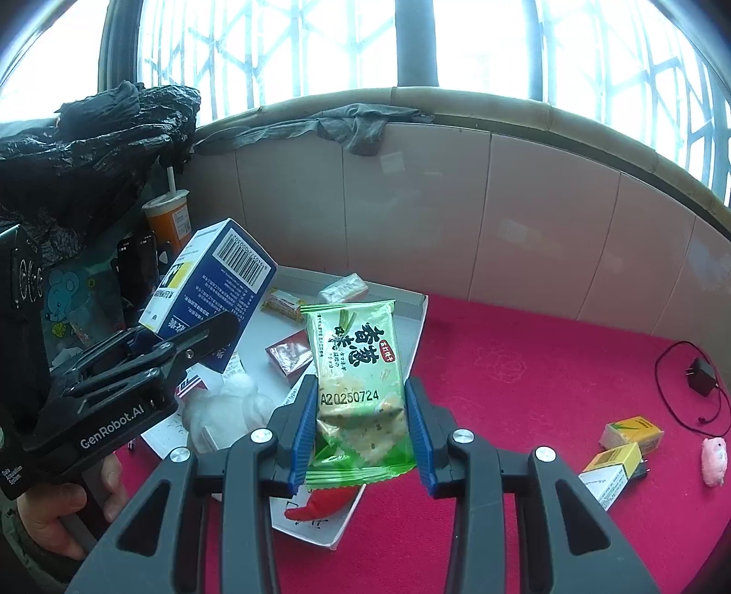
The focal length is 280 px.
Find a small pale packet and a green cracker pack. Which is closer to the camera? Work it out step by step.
Small pale packet: at (343, 288), depth: about 27.1 cm
Green cracker pack: at (359, 366), depth: about 12.3 cm
Comparison: 12.3 < 27.1
Closer to the camera: green cracker pack
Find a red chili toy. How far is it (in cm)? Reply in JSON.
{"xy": [327, 503], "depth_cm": 17.1}
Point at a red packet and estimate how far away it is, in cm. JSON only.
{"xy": [290, 354], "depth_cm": 29.9}
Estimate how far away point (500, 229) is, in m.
0.340
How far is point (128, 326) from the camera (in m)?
0.302
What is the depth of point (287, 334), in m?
0.357
